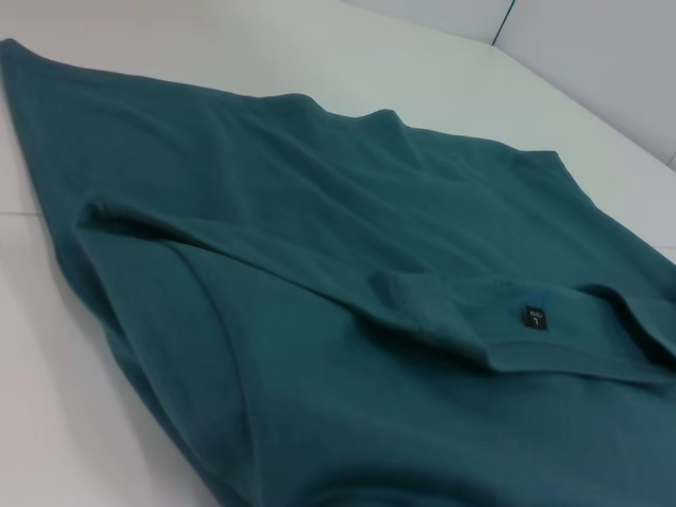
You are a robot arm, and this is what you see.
[request] How long would a straight line from the spot at (379, 86) to the spot at (358, 183) be, in cm?
[reply] roughly 25.9 centimetres
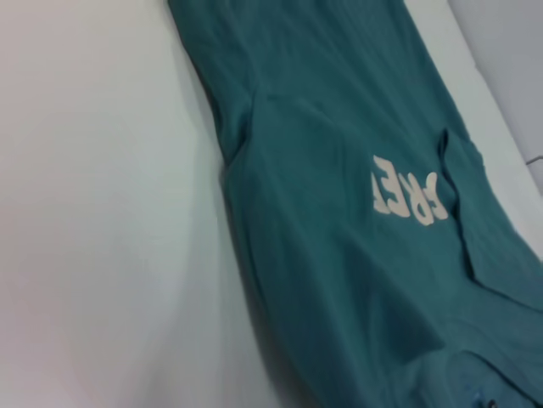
[request] How long would a straight line from the spot at (159, 190) to the spot at (255, 320) be, in cm?
[reply] roughly 7.6 centimetres
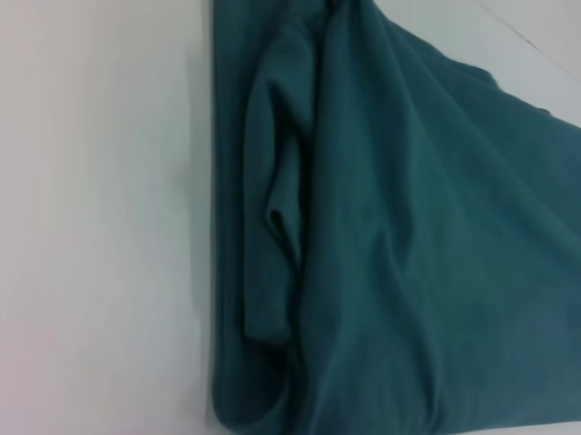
[request] How long would a straight line from the spot at (72, 315) to the spot at (449, 409) be, in cm?
[reply] roughly 16.6 centimetres
